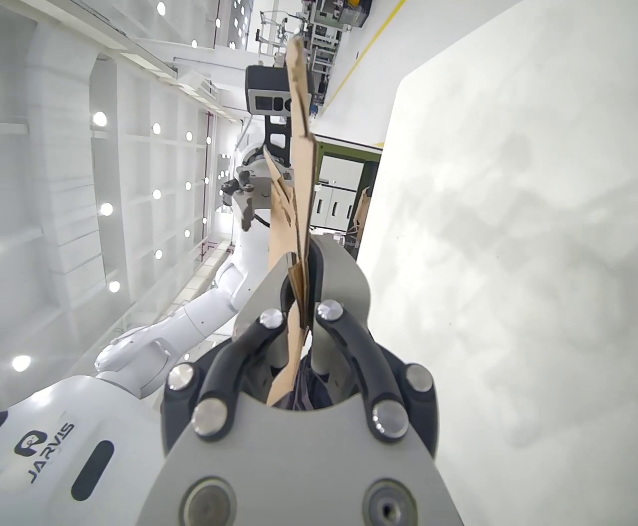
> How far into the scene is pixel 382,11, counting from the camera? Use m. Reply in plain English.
From where the picture was taken, pixel 382,11 is about 2.54 metres away.
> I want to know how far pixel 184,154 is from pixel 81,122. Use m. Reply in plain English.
The distance separating pixel 184,154 and pixel 81,122 is roughly 2.75 metres.
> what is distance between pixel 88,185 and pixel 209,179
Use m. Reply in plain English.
Measured point to point, pixel 88,185 and pixel 209,179 are 3.60 metres apart.
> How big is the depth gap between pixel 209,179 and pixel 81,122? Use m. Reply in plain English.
Seen from the camera, pixel 209,179 lies further off than pixel 81,122 by about 3.71 metres.
